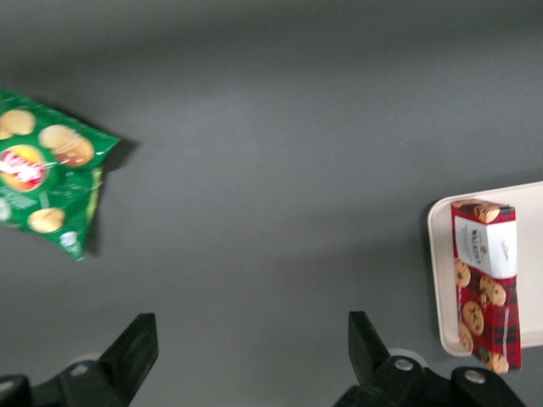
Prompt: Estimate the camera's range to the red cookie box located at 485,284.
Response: It's 454 millimeters away.

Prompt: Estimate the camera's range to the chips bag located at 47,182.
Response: It's 474 millimeters away.

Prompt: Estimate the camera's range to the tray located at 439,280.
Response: It's 519 millimeters away.

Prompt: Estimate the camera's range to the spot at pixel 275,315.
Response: It's 541 millimeters away.

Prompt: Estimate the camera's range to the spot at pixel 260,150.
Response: It's 501 millimeters away.

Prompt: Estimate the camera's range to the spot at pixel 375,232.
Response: It's 515 millimeters away.

